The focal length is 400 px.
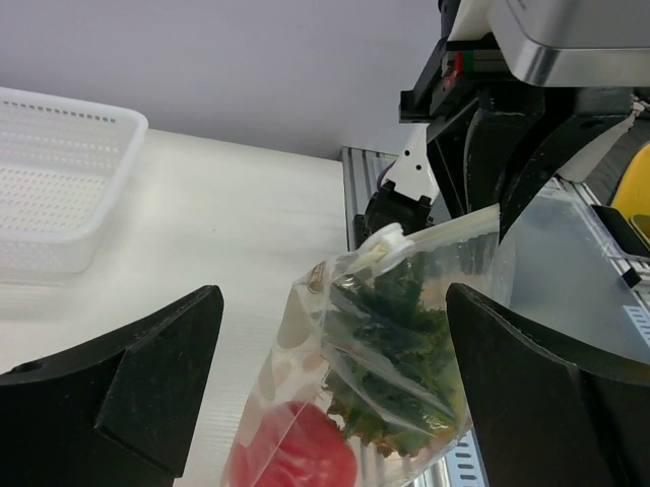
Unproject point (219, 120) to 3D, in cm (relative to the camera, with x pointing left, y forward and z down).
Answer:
(21.2, 76.0, -23.9)

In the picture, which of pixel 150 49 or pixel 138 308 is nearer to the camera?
pixel 138 308

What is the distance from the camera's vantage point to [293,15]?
25.11 inches

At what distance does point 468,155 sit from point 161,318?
132 mm

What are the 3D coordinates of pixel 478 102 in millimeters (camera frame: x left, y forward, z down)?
(-54, 142, -51)

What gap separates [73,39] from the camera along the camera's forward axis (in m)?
0.647

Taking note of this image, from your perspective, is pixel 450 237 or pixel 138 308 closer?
pixel 450 237

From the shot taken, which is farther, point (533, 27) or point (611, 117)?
point (611, 117)

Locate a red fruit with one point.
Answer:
[289,446]

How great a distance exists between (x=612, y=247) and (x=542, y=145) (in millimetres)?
775

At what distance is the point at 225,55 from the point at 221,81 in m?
0.048

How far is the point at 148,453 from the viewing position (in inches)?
3.66

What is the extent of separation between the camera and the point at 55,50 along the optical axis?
0.659 metres

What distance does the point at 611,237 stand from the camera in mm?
791

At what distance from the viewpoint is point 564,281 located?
2.214 ft

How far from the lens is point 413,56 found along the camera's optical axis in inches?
27.34

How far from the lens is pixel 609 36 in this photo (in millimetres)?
84

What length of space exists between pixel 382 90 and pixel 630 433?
2.457 ft
